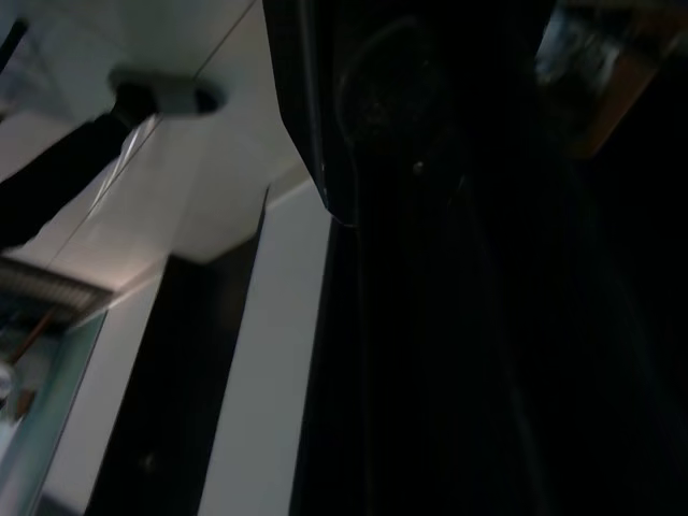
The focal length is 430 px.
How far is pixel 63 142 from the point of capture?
0.88m

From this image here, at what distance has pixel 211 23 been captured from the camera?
82.9 cm

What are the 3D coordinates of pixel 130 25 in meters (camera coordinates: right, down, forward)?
(-0.435, -0.483, 0.848)

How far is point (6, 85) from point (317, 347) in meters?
0.98

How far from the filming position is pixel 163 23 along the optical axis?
32.95 inches

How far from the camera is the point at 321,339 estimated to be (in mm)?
846

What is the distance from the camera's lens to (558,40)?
2.372 ft

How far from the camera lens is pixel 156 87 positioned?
0.94 metres

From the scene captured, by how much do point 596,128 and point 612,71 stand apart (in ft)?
0.33

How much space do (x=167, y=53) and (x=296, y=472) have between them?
0.88m

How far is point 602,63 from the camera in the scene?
0.78 metres

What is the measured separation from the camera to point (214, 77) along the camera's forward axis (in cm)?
94.0

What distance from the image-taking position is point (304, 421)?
80.0 cm

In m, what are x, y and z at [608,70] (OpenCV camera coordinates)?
(0.483, -0.361, 0.785)

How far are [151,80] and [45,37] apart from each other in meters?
0.22

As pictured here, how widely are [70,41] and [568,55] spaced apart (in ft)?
3.27

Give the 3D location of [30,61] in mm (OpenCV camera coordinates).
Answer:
(-713, -459, 952)

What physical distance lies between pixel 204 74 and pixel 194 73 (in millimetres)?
24
